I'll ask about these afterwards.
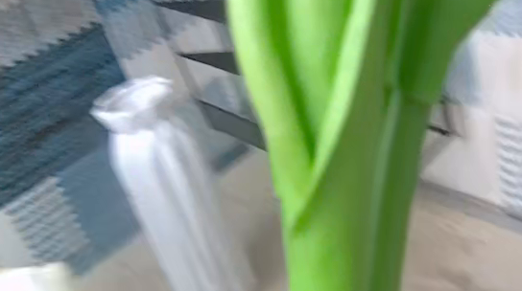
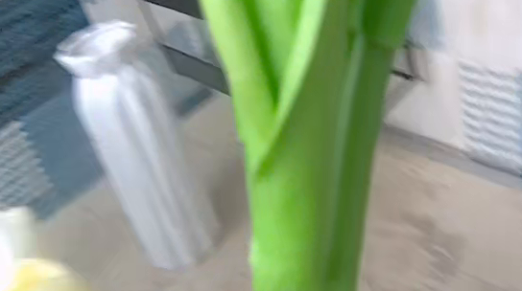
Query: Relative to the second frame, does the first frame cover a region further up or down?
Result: up
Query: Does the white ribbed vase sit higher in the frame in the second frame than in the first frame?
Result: yes
